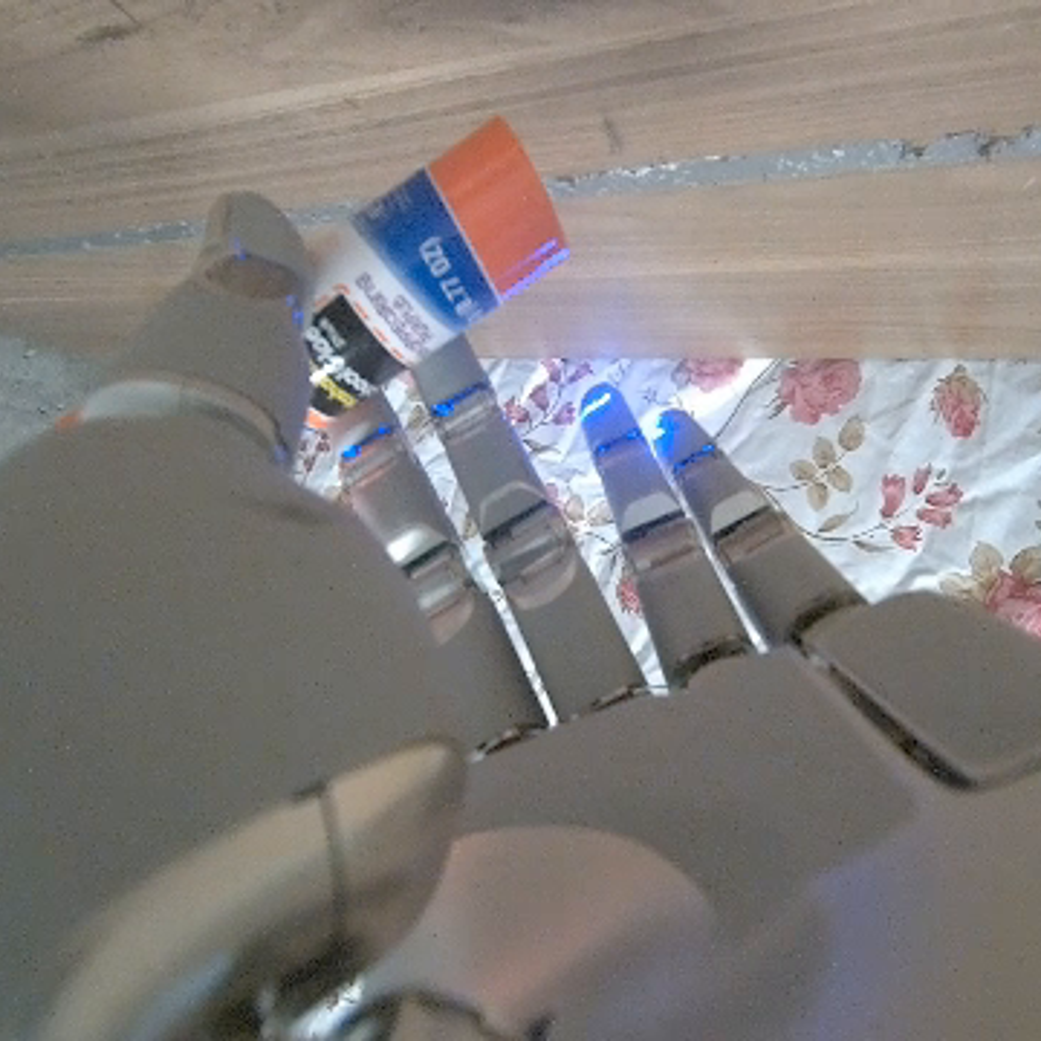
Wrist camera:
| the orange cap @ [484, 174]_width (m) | 0.016 |
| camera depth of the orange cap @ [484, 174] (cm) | 11.6 |
